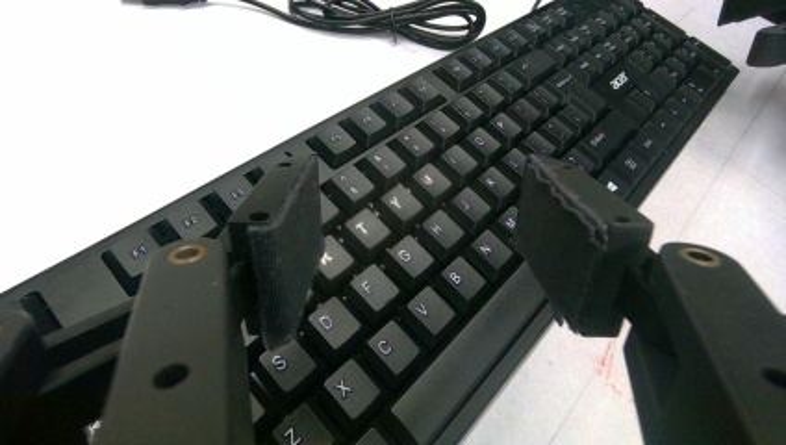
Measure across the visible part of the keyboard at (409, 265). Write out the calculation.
Real size ≈ 13.3 cm
Endpoints: (329, 116), (485, 405)
Apparent size = √((485 − 329)² + (405 − 116)²) = 328 px
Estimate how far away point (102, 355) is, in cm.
6.4
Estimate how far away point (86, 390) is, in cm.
6.3
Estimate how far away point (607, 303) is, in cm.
8.4
